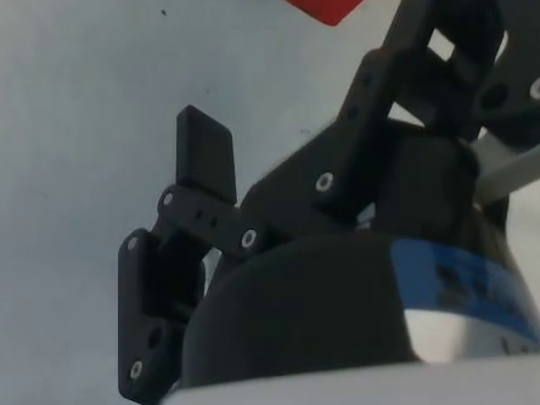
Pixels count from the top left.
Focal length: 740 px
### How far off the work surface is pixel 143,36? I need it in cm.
Approximately 0 cm

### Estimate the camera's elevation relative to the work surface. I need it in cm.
Approximately 27 cm

